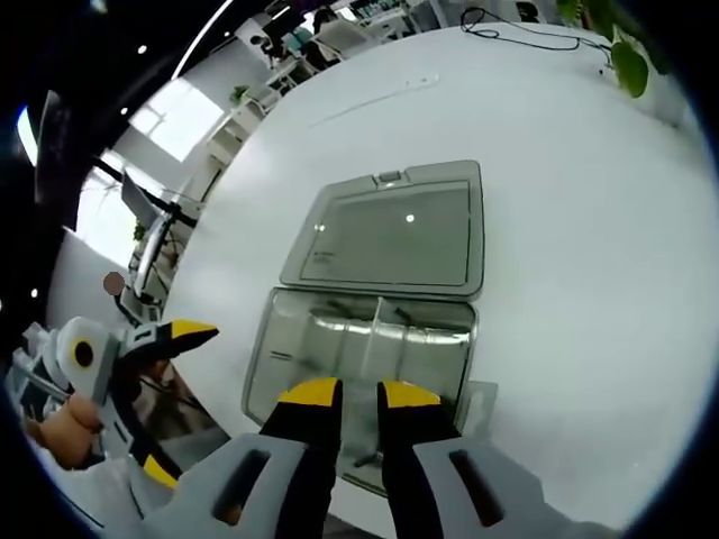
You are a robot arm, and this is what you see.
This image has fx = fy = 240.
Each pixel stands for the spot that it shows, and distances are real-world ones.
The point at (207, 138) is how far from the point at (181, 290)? Somewhere around 501.1 centimetres.
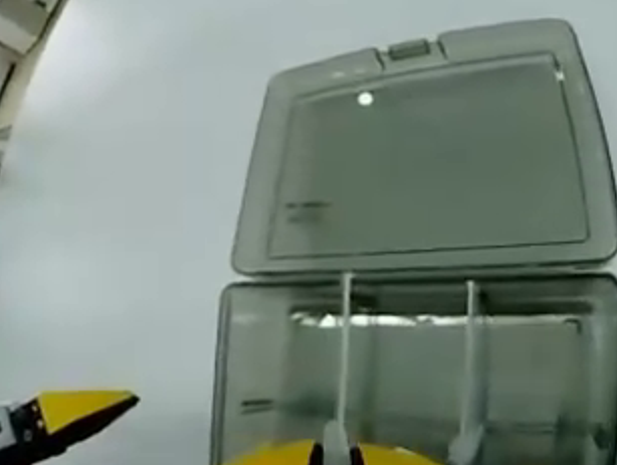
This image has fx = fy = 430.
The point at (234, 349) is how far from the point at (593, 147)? Somewhere around 17.4 centimetres.
